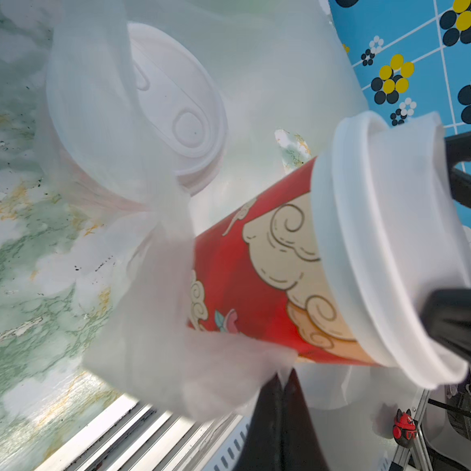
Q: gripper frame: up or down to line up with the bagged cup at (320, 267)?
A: up
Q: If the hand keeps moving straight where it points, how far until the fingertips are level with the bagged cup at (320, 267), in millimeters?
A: 7 millimeters
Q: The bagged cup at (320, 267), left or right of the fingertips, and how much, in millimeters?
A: 14 millimeters to the right
